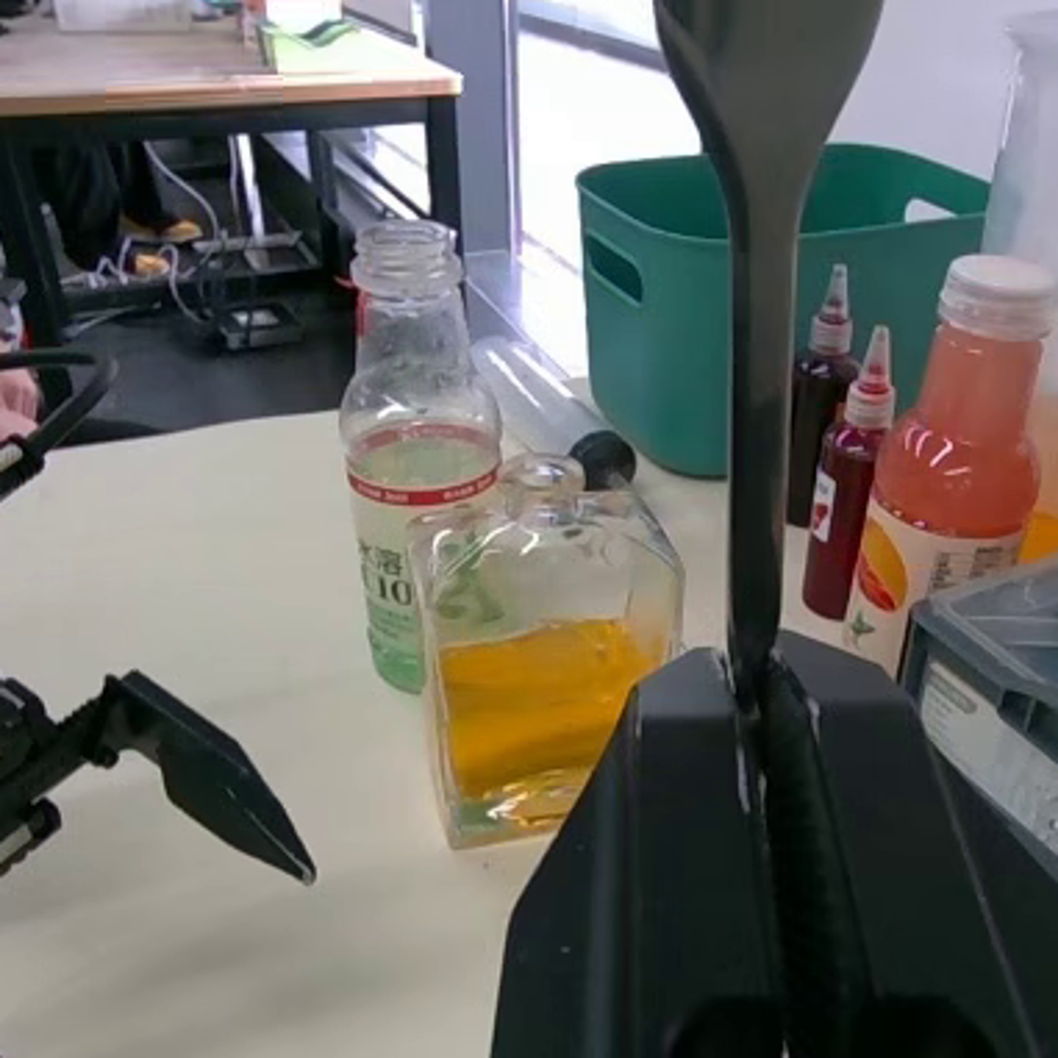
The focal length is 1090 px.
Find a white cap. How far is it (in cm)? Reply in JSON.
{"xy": [992, 295], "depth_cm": 37.5}
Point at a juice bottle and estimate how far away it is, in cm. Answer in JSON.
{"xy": [956, 476], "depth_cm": 40.2}
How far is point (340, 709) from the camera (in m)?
0.474
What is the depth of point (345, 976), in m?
0.361
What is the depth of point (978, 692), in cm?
37.1
